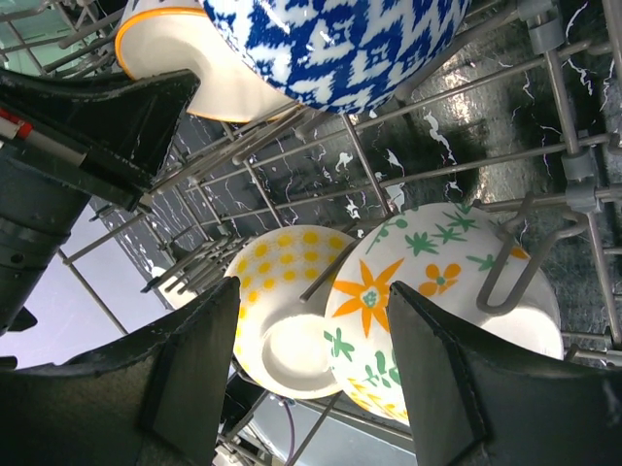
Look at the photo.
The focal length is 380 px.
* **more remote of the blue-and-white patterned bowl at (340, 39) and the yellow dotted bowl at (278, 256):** yellow dotted bowl
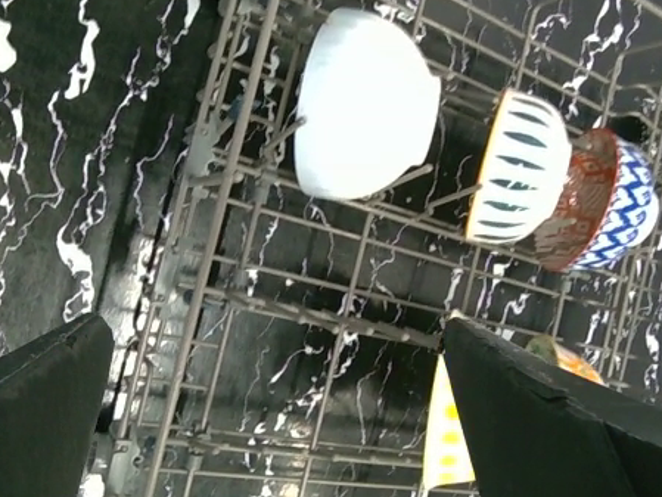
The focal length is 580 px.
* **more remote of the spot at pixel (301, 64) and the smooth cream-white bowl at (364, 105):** spot at pixel (301, 64)
